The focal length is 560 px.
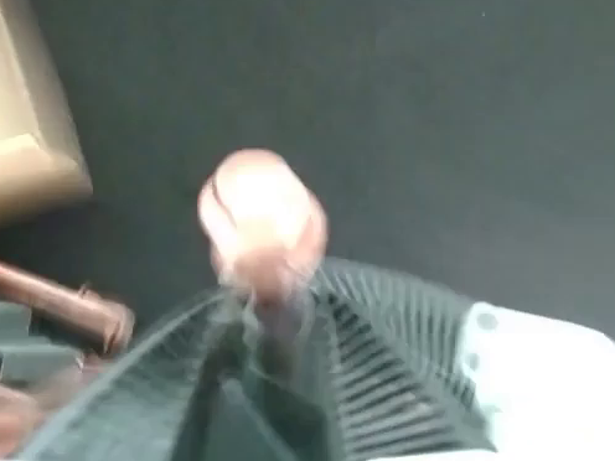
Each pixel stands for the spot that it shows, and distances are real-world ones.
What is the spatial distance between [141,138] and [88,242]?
60mm

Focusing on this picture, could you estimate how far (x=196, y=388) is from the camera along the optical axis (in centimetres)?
10.1

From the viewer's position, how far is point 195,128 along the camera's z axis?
0.295m

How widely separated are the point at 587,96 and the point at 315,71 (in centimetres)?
18.4

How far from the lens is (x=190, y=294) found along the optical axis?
276 millimetres

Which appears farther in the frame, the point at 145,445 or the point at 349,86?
the point at 349,86

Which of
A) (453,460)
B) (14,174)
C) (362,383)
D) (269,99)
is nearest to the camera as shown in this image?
(453,460)

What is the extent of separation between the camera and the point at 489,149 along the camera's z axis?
1.121 ft

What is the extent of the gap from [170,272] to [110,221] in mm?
38

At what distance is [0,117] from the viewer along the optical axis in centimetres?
26.9

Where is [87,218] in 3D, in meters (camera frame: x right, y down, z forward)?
(-0.107, -0.006, 0.271)

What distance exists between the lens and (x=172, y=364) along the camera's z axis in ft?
0.343

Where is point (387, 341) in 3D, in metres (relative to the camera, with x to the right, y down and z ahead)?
(0.016, 0.023, 0.114)

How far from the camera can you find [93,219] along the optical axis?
0.890ft

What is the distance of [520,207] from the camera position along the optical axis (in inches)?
13.33

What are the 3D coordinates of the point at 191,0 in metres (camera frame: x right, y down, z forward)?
(-0.064, -0.127, 0.311)

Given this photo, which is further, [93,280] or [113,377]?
[93,280]

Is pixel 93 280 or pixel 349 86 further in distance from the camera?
pixel 349 86

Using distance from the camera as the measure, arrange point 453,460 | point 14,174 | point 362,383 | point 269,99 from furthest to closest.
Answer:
1. point 269,99
2. point 14,174
3. point 362,383
4. point 453,460

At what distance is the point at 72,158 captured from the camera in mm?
260

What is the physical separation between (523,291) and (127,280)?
8.67 inches

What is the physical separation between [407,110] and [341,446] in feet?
0.894

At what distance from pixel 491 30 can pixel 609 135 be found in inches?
4.03
